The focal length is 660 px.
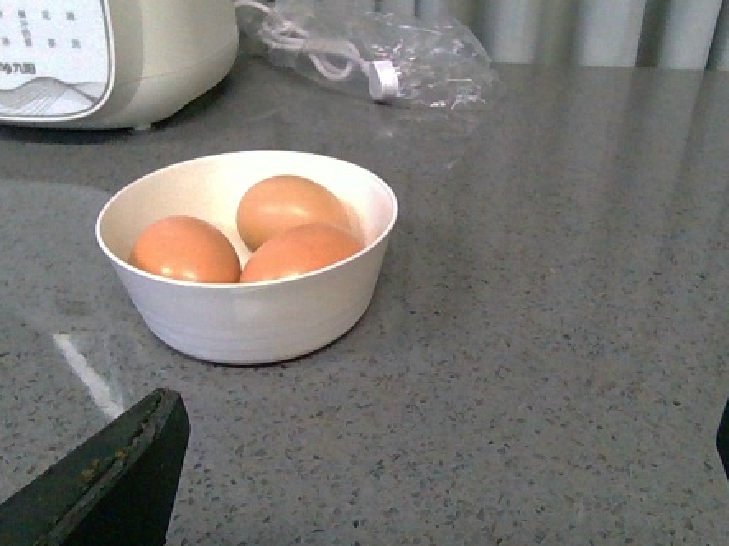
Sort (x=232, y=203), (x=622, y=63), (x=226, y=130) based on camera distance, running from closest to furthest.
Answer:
(x=232, y=203)
(x=226, y=130)
(x=622, y=63)

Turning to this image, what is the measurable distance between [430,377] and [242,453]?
0.075 m

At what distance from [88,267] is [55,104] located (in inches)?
6.28

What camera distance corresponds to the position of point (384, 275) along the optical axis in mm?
311

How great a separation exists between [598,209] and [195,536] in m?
0.281

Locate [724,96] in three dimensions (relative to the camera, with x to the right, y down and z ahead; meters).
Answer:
(0.314, -0.154, 0.553)

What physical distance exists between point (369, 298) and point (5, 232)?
20.5 centimetres

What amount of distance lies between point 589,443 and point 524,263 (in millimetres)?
117

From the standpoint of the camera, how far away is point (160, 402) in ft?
0.309

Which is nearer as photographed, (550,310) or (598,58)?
(550,310)

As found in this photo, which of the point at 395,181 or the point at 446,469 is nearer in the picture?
the point at 446,469

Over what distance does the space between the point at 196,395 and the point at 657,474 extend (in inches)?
6.34

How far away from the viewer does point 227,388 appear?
0.245m

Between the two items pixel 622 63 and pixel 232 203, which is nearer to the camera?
pixel 232 203

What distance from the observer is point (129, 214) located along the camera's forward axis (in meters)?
0.272

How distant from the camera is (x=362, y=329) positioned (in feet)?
0.902

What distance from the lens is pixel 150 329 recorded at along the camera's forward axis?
27.5 cm

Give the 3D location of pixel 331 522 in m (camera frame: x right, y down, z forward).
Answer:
(-0.010, 0.074, 0.196)

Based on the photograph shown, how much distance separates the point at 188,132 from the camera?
1.539 feet

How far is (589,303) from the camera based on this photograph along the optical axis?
0.955ft

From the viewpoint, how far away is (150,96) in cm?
44.0

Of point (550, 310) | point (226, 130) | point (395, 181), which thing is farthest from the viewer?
point (226, 130)

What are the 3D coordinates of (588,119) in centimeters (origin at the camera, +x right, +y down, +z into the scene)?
(17.5, -12.0, 50.2)
